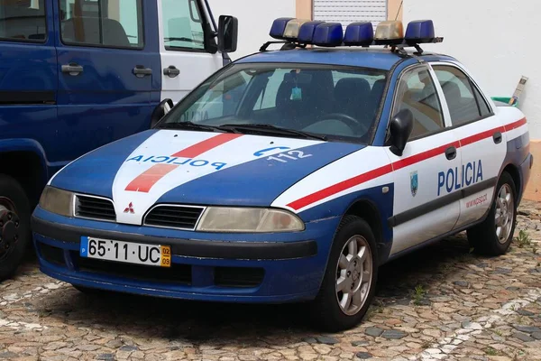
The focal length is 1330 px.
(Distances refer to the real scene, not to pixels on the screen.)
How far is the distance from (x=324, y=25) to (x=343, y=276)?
244 centimetres

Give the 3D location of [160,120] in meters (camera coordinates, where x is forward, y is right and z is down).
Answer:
(8.56, -0.70, -0.39)

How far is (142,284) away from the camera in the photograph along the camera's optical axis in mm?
6786

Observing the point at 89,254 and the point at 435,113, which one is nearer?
the point at 89,254

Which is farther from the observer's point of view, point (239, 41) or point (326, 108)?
point (239, 41)

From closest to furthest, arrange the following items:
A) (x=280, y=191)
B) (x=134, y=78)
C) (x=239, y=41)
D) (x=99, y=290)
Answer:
(x=280, y=191) < (x=99, y=290) < (x=134, y=78) < (x=239, y=41)

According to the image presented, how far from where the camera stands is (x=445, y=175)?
27.4 feet

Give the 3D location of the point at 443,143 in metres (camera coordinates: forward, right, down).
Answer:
(8.40, 1.09, -0.23)

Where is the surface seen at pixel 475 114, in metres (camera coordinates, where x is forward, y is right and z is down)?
(9.35, 1.44, -0.46)

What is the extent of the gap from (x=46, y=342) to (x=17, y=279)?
5.94 ft

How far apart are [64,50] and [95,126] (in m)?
0.67

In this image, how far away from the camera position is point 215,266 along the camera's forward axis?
259 inches

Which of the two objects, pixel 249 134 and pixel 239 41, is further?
pixel 239 41

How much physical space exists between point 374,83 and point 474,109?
1.47m

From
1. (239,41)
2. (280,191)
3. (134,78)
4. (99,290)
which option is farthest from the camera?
(239,41)

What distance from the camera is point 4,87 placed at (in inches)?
318

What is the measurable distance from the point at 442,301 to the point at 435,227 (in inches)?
19.4

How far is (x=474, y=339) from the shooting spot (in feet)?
23.3

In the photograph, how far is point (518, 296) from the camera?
330 inches

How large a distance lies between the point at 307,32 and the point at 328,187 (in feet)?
8.07

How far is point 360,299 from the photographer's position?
24.0 feet

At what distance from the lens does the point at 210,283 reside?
665 centimetres

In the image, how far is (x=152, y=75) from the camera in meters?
9.82
